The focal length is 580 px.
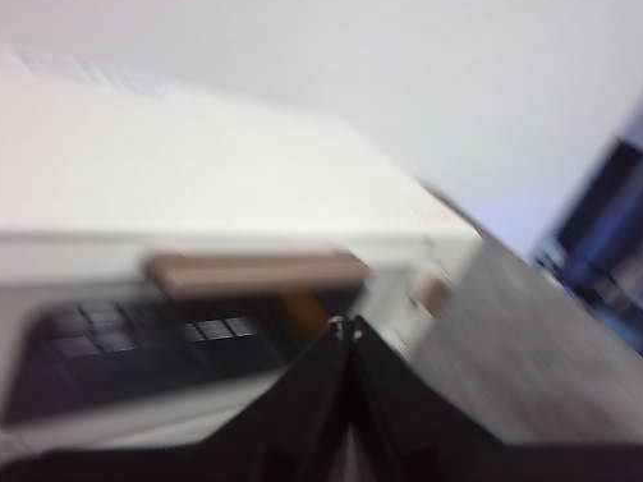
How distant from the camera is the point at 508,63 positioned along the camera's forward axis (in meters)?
1.13

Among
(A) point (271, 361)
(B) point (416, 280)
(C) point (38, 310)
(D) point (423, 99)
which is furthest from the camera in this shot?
(D) point (423, 99)

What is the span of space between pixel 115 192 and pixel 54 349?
80mm

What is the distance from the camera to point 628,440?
691mm

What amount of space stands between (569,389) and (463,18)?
641mm

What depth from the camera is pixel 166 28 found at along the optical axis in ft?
2.45

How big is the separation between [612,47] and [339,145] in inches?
42.56

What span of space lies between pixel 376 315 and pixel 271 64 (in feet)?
1.76

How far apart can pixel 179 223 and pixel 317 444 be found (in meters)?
0.21

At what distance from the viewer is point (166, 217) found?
285mm

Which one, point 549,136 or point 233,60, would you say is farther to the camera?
point 549,136

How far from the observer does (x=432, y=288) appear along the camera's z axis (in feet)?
1.47

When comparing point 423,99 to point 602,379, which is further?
point 423,99

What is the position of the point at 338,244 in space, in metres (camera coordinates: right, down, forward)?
(0.010, 0.002, 0.355)

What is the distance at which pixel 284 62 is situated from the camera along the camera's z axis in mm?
869

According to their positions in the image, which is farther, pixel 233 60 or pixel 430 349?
pixel 233 60

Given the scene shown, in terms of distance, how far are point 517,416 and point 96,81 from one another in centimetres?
53.0

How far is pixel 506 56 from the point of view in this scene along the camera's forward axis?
112.0 centimetres

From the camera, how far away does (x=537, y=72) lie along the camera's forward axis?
119.9cm

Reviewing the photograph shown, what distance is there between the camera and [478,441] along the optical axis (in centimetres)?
7.9

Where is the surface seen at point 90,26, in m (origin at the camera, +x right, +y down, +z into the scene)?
(-0.275, -0.257, 0.700)

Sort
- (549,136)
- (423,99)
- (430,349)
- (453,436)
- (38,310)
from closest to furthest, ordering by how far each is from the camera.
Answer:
(453,436) < (38,310) < (430,349) < (423,99) < (549,136)

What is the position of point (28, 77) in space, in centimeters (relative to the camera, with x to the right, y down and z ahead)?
(-17.6, -9.9, 35.7)
